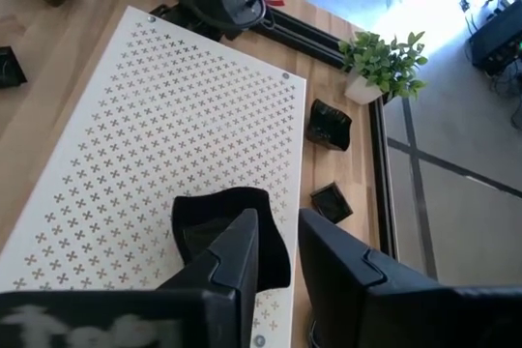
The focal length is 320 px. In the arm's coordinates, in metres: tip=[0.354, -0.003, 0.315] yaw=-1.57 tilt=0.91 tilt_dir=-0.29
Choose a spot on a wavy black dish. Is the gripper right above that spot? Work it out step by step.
Wavy black dish: pixel (203, 213)
Spot straight below the gripper: (193, 291)
Offset right in the picture ≈ -0.003 m
Offset up in the picture ≈ 0.056 m
Picture right, in the arm's axes = (cos(yaw), sin(yaw)) = (cos(-1.57), sin(-1.57)) = (0.001, -1.000)
Picture up, in the arm's axes = (-sin(yaw), cos(yaw)) = (1.000, 0.001)
Move = offset right × picture right + offset up × picture up = -0.003 × (0.001, -1.000) + 0.056 × (1.000, 0.001) = (0.056, 0.003) m
Goal = tip + move = (0.354, -0.003) + (0.056, 0.003) = (0.410, 0.000) m
Distance to move = √(0.056² + 0.003²) = 0.056 m
Lined up (within 0.02 m)? 0.056 ≥ 0.02, so no
